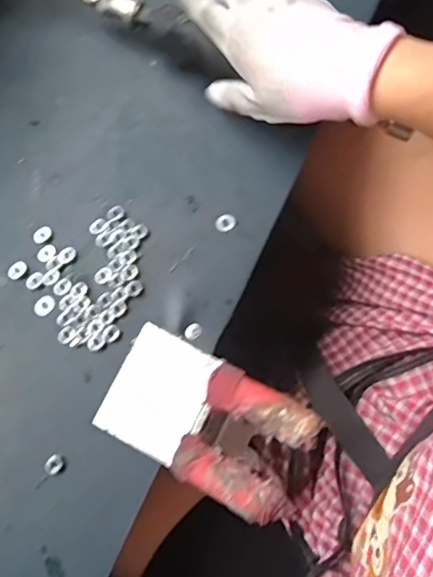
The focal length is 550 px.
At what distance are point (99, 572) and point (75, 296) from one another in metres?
0.181

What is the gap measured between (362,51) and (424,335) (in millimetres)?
247

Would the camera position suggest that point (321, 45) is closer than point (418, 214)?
Yes

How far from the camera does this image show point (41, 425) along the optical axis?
1.275 feet

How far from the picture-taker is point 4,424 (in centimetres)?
39.0

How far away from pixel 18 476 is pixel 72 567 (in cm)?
6.7

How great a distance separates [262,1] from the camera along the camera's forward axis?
0.342 m

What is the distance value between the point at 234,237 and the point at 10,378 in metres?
0.186

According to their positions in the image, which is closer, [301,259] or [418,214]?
[418,214]

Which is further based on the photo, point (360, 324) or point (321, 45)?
point (360, 324)

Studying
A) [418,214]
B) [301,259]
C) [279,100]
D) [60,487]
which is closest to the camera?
[279,100]

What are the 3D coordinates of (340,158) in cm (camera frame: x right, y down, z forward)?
(11.5, -12.2, 49.7)

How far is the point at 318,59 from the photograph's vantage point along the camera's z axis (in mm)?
317

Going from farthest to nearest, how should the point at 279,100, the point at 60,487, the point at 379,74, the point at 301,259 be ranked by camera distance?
the point at 301,259 → the point at 60,487 → the point at 279,100 → the point at 379,74

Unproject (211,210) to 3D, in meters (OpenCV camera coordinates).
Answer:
(-0.003, -0.060, 0.406)

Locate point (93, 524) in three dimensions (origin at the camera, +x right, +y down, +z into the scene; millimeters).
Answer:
(-81, 153, 385)

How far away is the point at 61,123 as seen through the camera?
1.374ft

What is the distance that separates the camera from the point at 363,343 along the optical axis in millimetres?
507

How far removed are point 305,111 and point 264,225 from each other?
0.323 feet

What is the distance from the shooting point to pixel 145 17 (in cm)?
39.3

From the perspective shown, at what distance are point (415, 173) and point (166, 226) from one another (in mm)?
239

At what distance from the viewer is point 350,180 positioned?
50.0 centimetres

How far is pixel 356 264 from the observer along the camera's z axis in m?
0.513
